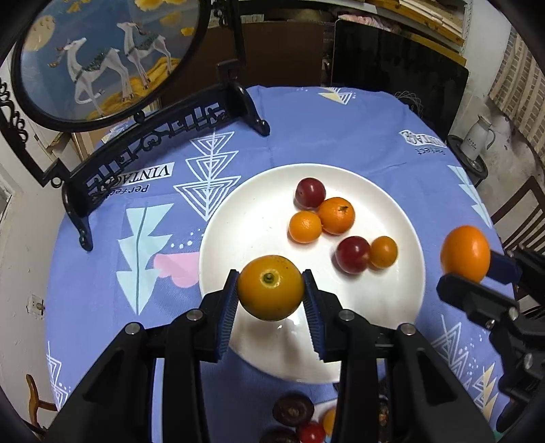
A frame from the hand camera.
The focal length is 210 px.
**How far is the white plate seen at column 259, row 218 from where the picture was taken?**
25.5 centimeters from the camera.

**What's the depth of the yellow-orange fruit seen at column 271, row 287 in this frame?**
Looks like 9.4 centimeters.

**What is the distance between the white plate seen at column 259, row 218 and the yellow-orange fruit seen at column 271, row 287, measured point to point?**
About 16.6 centimeters apart.

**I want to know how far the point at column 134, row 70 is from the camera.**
That's 18.6 centimeters.

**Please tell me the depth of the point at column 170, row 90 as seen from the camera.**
Approximately 80.4 centimeters.

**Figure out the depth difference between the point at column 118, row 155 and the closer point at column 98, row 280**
Looks like 4.0 centimeters.

